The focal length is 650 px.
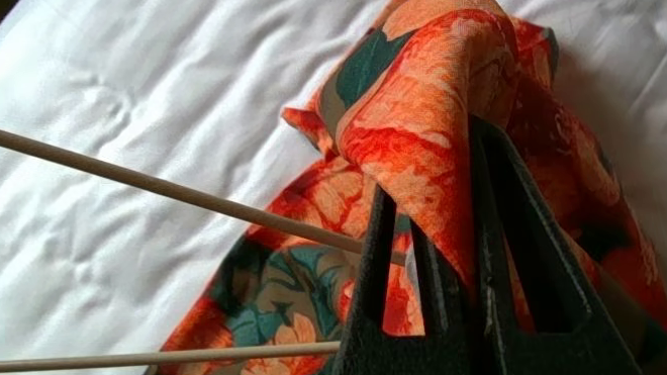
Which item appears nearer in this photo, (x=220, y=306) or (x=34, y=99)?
(x=220, y=306)

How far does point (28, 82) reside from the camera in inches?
24.98

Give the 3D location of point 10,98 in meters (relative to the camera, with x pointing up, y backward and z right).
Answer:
(0.084, -0.634, -0.298)

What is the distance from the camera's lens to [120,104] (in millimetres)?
600

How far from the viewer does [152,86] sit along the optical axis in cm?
59.6

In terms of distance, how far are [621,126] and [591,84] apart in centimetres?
4.1

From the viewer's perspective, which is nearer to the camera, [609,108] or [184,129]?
[609,108]

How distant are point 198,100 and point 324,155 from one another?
137 millimetres

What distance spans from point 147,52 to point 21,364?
0.922 feet

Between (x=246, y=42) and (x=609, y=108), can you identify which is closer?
(x=609, y=108)

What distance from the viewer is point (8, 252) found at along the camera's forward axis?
22.85 inches

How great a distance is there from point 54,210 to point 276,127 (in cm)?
20.4

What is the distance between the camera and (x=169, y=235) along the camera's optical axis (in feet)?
1.781

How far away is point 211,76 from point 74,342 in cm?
24.3

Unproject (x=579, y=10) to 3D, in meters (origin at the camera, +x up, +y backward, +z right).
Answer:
(0.141, -0.496, 0.196)

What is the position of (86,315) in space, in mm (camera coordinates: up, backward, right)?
(-100, -539, -192)

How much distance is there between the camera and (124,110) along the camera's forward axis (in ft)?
1.955

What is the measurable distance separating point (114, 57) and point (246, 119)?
0.154m

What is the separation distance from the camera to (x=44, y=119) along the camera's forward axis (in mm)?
616

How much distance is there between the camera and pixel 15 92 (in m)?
0.635

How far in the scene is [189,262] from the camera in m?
0.530
